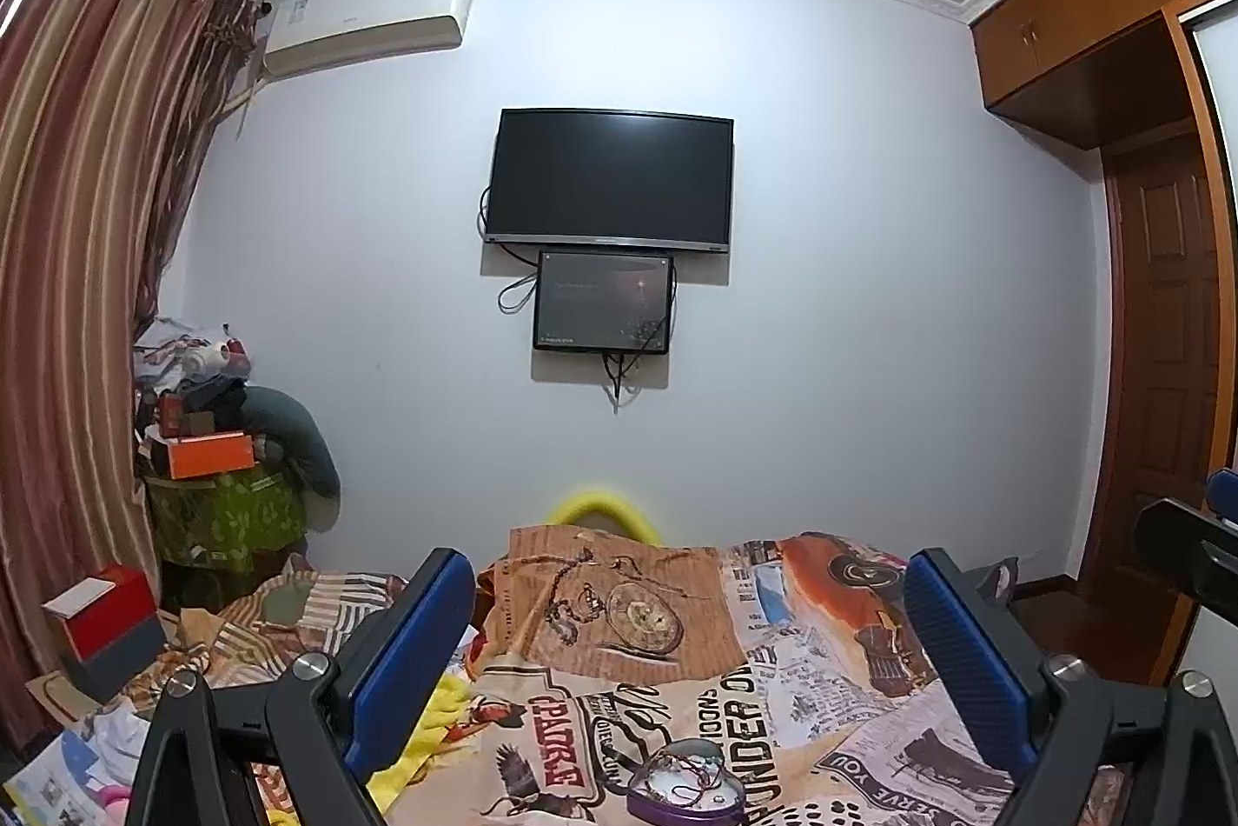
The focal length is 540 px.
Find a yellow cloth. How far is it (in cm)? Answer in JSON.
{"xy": [428, 740], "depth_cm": 43.9}
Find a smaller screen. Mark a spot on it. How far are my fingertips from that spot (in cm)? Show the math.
Where the fingertips would meet: pixel (689, 543), depth ≈ 13.1 cm
Smaller screen: pixel (602, 303), depth ≈ 151.7 cm
Ahead = object depth - fingertip depth = 151.7 - 13.1 = 138.6 cm
Right of the fingertips ≈ -25.3 cm
Down from the fingertips ≈ -32.8 cm
Distance = √(ahead² + right² + down²) = √(138.6² + (-25.3)² + (-32.8)²) = 144.7 cm
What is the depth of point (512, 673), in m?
0.619
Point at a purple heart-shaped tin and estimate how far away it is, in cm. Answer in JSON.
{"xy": [685, 789], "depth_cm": 38.3}
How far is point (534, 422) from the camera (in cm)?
159.4
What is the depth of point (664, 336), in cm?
155.2
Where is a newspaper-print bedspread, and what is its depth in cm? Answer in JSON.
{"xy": [776, 714], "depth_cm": 51.2}
